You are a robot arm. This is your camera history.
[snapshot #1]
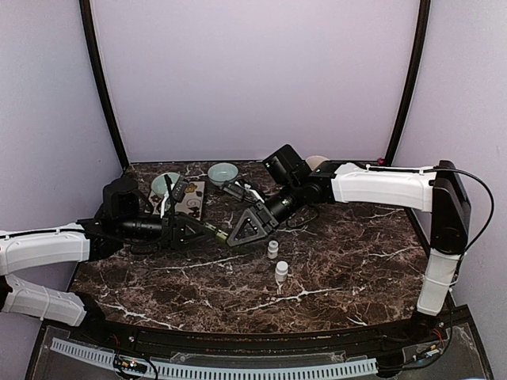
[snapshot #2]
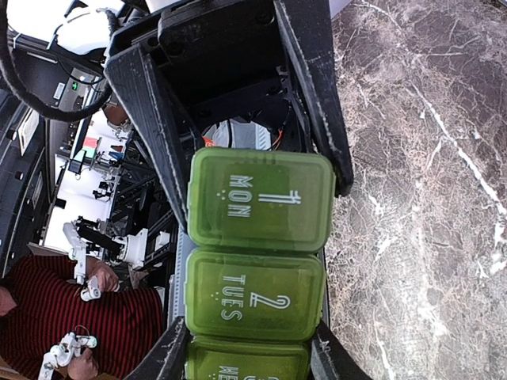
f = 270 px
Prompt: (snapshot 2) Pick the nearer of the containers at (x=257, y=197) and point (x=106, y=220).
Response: The containers at (x=257, y=197).

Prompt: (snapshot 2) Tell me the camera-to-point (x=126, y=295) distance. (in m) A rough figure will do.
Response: 0.9m.

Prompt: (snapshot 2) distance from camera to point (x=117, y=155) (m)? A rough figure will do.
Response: 3.1m.

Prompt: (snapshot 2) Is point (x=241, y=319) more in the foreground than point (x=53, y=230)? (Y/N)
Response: Y.

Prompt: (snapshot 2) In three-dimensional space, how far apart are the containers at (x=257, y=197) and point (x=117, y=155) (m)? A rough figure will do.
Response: 3.5m.

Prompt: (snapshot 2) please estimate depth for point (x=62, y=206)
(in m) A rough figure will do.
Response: 2.8m.

